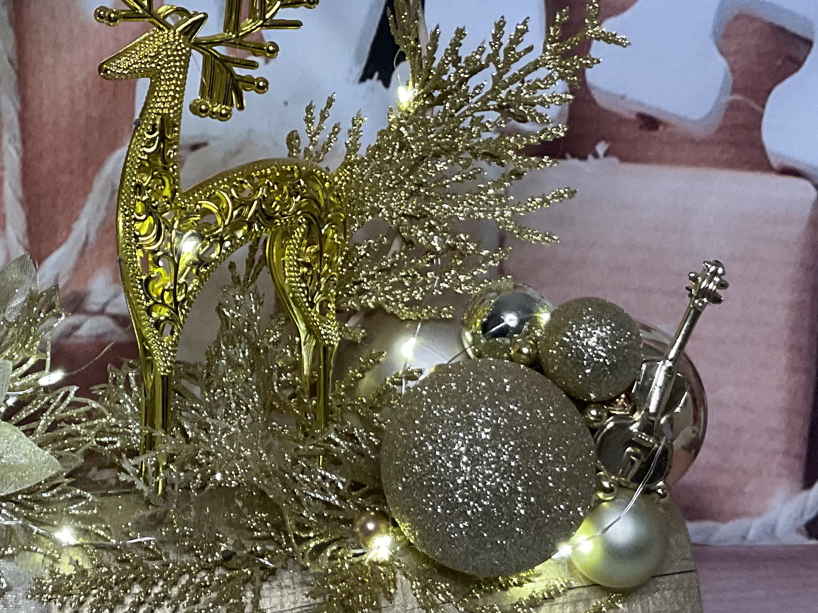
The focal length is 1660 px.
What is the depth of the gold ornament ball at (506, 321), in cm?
52.3
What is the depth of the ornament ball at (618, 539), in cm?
48.2
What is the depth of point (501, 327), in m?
0.509
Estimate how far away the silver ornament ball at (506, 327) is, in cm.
52.3
